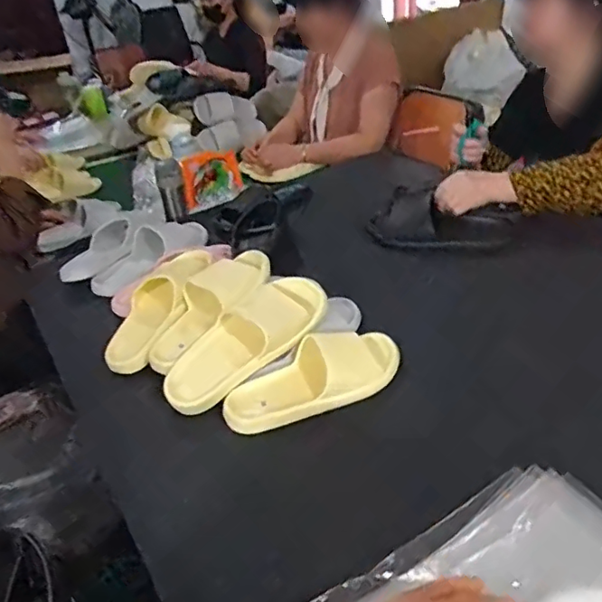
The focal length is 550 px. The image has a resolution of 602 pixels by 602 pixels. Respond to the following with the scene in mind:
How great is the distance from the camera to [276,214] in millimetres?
1225

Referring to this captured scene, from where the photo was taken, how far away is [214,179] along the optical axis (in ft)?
4.824

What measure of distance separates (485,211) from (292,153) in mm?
1002

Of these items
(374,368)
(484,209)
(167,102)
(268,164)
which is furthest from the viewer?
(167,102)

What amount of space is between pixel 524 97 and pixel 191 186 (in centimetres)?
87.8

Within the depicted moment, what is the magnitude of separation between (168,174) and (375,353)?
0.878 meters

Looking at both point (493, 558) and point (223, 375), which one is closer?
point (493, 558)

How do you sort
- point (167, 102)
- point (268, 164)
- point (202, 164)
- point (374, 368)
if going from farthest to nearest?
1. point (167, 102)
2. point (268, 164)
3. point (202, 164)
4. point (374, 368)

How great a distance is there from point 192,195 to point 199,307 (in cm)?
68.9

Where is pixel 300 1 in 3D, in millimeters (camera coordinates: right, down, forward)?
(-2, -1092, 2017)

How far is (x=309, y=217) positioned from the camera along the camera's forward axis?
119.2cm

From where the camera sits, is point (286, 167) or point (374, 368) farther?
point (286, 167)

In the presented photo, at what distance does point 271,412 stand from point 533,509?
13.01 inches

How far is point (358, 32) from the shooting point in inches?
75.52

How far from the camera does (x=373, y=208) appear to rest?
3.775 ft

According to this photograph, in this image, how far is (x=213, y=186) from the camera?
4.845 feet

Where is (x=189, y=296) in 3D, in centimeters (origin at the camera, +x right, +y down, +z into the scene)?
(-17.5, -0.6, 87.2)

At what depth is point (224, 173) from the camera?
1471 millimetres

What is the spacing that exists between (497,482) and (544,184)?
682mm

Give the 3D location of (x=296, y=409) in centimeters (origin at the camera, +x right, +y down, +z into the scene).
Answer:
(-0.6, 14.1, 71.6)

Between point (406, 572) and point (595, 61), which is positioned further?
point (595, 61)

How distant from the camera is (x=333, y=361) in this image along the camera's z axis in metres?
0.735

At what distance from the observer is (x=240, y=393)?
2.440 ft
